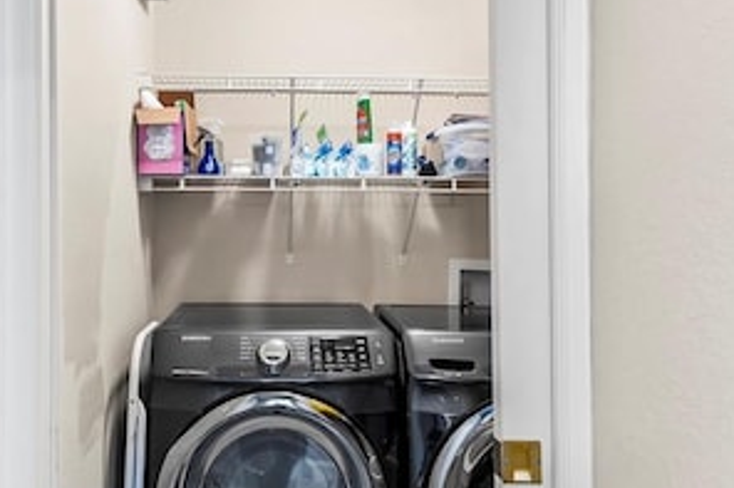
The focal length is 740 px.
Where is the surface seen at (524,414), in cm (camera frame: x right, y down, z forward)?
(23, 26, 119)

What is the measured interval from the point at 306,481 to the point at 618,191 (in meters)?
1.29

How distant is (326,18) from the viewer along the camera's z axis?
275 centimetres

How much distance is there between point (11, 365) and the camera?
1045 mm

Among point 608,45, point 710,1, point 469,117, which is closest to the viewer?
point 710,1

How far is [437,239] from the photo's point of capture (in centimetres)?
282

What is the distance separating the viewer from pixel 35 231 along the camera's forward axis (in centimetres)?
105

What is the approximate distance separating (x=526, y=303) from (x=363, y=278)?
1644mm

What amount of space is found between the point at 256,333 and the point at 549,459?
41.1 inches

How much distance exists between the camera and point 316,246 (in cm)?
276

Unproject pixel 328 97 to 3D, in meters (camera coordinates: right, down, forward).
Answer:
(-0.15, -0.54, 2.69)

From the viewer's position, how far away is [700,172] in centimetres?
86

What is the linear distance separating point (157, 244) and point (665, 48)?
6.75 ft

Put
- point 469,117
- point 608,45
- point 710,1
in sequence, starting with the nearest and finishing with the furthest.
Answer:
point 710,1
point 608,45
point 469,117

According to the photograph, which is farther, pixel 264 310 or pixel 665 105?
pixel 264 310

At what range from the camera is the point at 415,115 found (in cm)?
266

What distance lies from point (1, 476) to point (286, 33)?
204 centimetres

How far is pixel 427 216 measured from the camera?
2.81 meters

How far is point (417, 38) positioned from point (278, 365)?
4.68 feet

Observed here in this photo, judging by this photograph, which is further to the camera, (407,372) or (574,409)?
(407,372)

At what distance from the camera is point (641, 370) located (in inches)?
40.3

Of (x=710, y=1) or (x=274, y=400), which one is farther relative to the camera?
(x=274, y=400)

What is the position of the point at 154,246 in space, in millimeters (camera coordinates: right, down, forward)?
(-781, 8, 2624)
